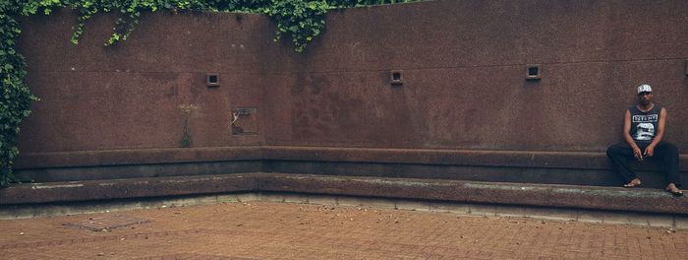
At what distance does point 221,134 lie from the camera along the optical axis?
10.6 m

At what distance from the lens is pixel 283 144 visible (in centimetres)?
1073

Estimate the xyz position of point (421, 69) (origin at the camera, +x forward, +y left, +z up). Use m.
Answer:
(9.58, -1.19, 0.93)

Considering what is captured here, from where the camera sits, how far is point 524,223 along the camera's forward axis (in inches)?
325

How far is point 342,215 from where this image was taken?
8.95 m

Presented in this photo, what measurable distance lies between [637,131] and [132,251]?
633cm

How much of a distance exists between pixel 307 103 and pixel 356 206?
199cm

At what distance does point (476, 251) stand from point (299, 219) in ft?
9.43

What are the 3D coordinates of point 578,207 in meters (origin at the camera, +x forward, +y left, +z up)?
(8.17, -3.07, -1.01)

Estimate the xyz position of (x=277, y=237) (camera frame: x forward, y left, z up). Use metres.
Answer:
(7.40, 0.79, -1.28)

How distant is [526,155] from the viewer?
8.80 metres

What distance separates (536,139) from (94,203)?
6529mm

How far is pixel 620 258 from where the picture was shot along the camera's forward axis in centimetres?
628

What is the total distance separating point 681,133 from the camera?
8016mm

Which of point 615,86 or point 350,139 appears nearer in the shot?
point 615,86

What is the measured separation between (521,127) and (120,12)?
639 centimetres

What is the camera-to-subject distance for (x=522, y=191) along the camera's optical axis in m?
8.52

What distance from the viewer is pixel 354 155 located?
9953 millimetres

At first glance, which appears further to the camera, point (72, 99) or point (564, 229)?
point (72, 99)

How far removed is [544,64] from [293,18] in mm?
4061
